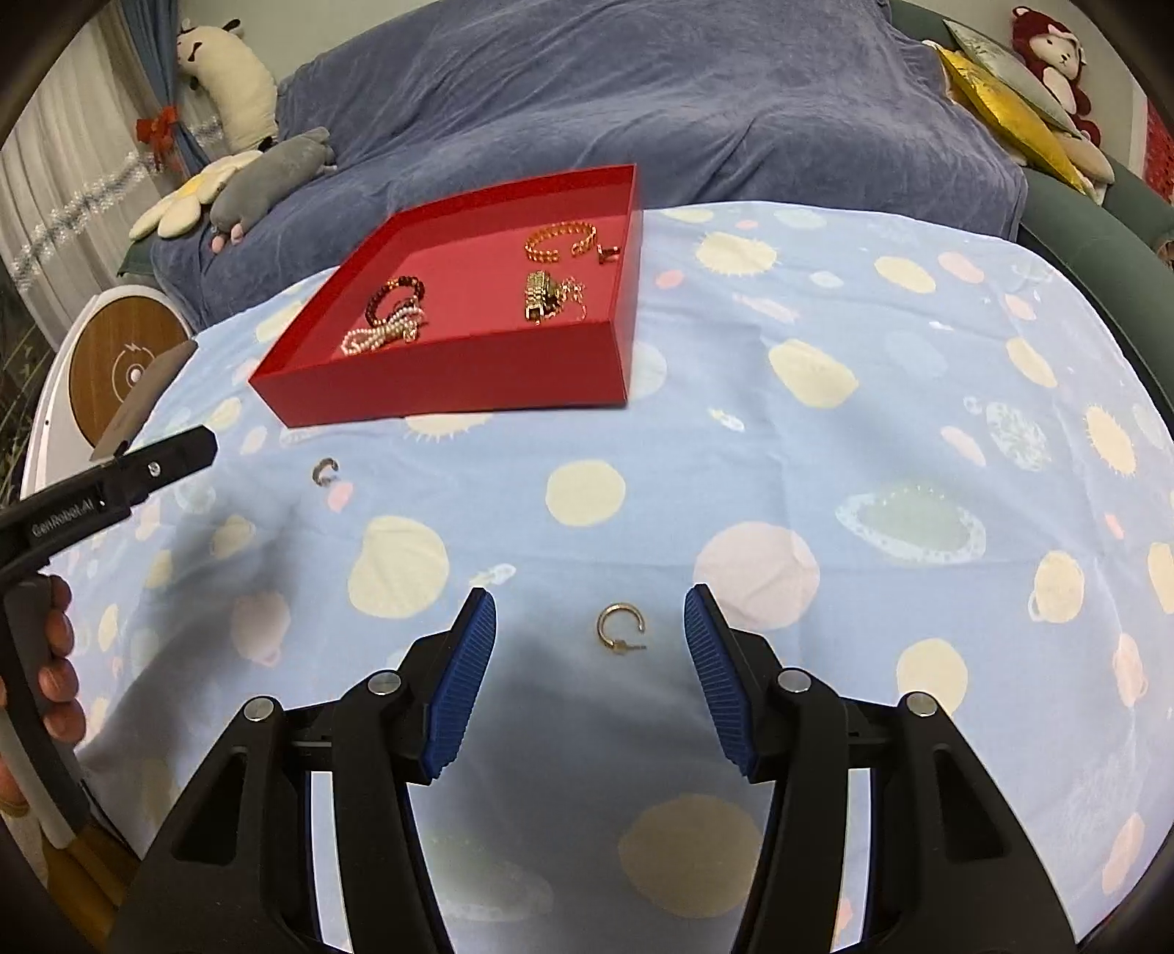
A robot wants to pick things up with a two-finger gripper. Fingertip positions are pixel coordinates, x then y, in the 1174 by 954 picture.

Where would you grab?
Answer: [[513, 299], [576, 289]]

